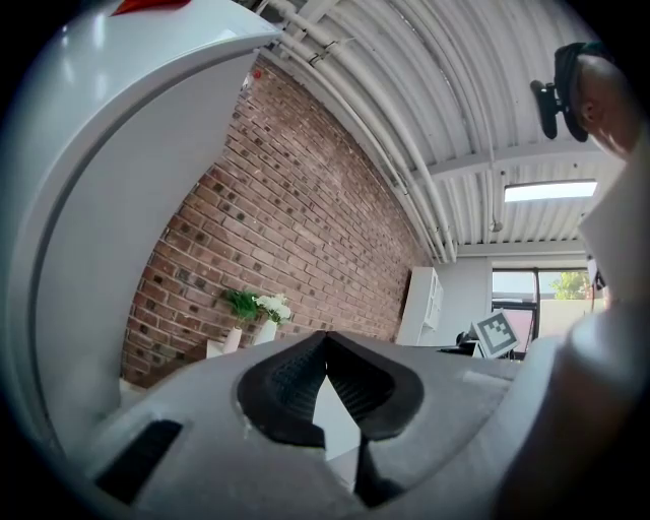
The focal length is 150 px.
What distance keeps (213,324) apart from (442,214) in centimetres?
241.1

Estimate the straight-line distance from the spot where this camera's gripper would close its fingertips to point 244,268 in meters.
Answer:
0.71

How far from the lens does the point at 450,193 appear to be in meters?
1.71

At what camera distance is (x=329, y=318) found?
103.4cm

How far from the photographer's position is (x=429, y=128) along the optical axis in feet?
3.73

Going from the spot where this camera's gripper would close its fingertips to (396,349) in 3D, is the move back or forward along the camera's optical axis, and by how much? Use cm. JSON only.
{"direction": "back", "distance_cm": 3.3}

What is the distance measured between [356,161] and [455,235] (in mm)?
2458

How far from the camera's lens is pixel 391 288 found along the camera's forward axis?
1622 mm

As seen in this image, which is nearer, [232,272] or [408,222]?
[232,272]

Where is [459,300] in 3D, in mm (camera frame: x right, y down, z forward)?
(2361, 765, 2173)

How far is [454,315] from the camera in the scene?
2099 millimetres

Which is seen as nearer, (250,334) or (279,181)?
(250,334)

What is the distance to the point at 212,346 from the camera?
522 mm

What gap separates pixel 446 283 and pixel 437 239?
3.450 feet

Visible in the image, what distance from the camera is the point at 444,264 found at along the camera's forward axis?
2.67 m

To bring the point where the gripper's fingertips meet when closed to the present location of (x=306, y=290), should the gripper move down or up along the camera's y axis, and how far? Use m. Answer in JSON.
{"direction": "down", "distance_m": 0.153}

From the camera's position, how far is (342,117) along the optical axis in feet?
3.67

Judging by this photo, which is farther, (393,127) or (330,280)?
(393,127)

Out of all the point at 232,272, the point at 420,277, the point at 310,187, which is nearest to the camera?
the point at 232,272

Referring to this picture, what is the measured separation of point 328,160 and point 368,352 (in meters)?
1.25

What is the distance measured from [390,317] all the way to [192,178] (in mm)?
1984

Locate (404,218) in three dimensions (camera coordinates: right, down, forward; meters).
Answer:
(1.052, -0.516, 1.906)

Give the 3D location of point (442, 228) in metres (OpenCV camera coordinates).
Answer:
(1.647, -0.415, 1.867)

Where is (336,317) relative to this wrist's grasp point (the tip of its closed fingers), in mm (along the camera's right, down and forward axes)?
(67, 389, 970)

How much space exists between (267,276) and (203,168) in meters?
0.58

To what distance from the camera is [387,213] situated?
1.58 meters

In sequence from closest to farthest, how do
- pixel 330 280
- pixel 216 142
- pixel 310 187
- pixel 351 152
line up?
pixel 216 142
pixel 310 187
pixel 330 280
pixel 351 152
